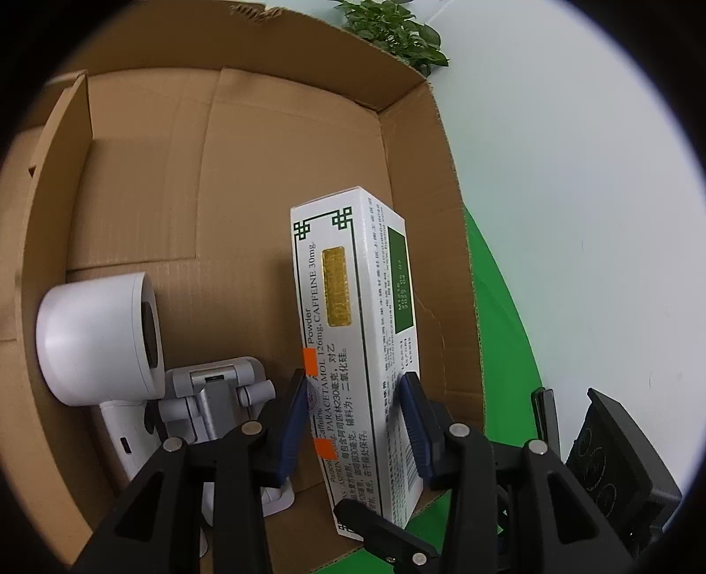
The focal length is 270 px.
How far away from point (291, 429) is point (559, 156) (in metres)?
0.640

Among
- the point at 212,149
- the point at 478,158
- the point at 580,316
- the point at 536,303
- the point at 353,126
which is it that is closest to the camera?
the point at 212,149

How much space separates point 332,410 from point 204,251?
0.384 feet

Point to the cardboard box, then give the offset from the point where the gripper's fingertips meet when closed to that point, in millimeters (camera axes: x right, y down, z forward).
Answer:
(406,96), offset (53, -245, 82)

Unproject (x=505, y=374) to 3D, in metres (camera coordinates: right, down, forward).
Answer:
(0.242, 0.116, 0.377)

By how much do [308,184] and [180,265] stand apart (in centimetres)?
11.0

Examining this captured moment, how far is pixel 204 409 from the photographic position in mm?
116

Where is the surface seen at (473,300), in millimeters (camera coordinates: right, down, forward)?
(90, -2, 192)

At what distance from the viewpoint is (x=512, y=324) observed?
0.464 meters

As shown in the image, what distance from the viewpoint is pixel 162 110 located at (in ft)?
0.387

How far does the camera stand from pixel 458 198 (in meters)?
0.191

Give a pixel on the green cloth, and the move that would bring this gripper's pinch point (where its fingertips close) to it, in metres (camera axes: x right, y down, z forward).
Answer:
[499,317], offset (0.261, -0.008, 0.307)

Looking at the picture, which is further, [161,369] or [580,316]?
[580,316]

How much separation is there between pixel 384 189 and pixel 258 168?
120 millimetres

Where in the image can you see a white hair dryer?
[97, 335]

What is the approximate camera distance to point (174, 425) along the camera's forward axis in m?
0.110

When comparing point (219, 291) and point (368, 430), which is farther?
point (219, 291)

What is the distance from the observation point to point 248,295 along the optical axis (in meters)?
0.157

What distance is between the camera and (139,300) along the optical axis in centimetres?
7.8

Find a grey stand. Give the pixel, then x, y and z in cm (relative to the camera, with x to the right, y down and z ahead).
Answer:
(216, 397), at (-7.1, 4.9, 11.9)

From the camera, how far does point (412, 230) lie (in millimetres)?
229
